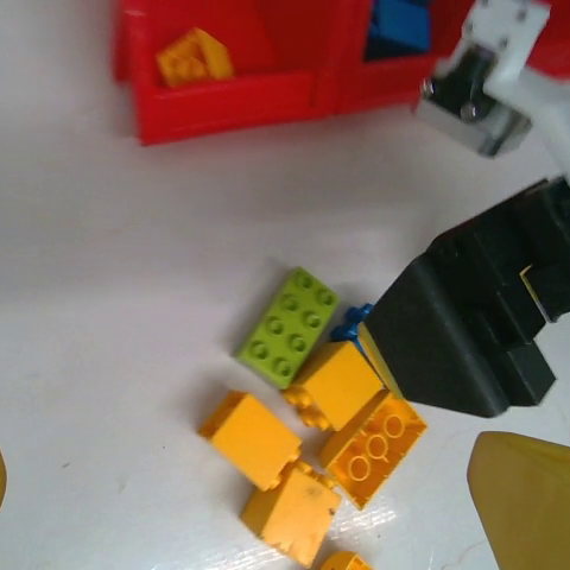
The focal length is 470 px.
### Find the depth of the yellow brick @ (244, 430). I need it in mm. Format: JSON
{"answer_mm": 232}

### Find the depth of the green brick @ (291, 325). I need it in mm. Format: JSON
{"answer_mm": 262}

### The green brick @ (291, 325) — how wide is it in reality? I need it in mm. Format: JSON
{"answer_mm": 33}

### Sanity check: how long is the green brick @ (291, 325) really? I need it in mm. Format: JSON
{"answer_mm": 64}

### I'd like to know the distance between the yellow brick @ (244, 430) and the green brick @ (291, 325). I need it in mm. Format: JSON
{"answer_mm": 64}

